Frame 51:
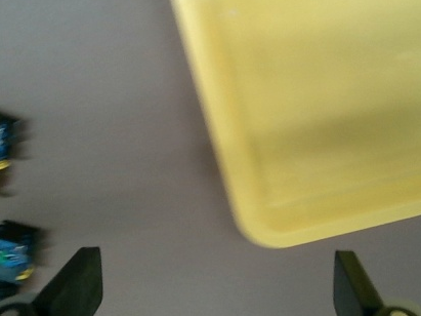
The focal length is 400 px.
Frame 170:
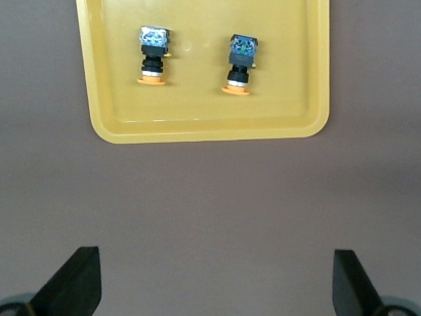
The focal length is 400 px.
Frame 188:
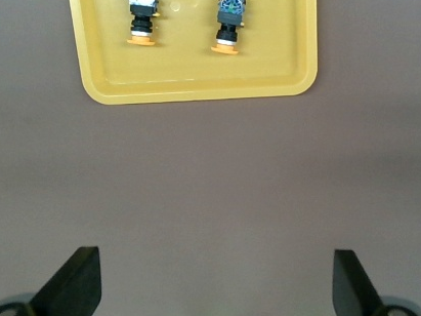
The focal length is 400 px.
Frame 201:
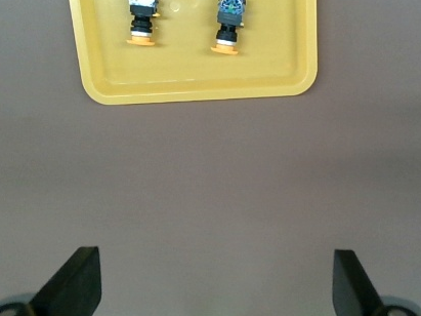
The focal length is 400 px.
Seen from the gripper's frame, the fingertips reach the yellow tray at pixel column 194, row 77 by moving six centimetres left, six centimetres up and forty-four centimetres forward.
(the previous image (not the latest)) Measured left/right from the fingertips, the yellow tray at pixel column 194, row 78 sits six centimetres left.
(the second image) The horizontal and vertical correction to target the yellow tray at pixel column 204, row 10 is five centimetres left and sixteen centimetres up.
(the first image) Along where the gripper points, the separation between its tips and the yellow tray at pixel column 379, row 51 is eighteen centimetres.
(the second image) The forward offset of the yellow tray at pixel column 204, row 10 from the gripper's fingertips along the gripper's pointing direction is forty-one centimetres.
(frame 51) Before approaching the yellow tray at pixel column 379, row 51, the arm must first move twelve centimetres right and nine centimetres up.
